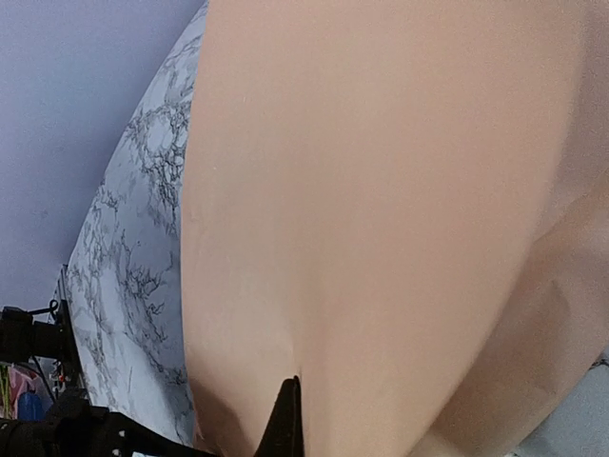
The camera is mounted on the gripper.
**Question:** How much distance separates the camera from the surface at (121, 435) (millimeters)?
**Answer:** 152 millimetres

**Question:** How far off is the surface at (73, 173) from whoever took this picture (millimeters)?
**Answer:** 557 millimetres

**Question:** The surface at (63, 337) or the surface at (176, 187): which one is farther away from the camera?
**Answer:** the surface at (63, 337)

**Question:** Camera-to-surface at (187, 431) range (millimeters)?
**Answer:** 210 millimetres

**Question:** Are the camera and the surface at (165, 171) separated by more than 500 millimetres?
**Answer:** no

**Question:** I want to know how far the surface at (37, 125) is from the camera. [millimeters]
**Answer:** 473 millimetres

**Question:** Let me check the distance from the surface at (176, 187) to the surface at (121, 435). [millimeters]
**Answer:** 242 millimetres

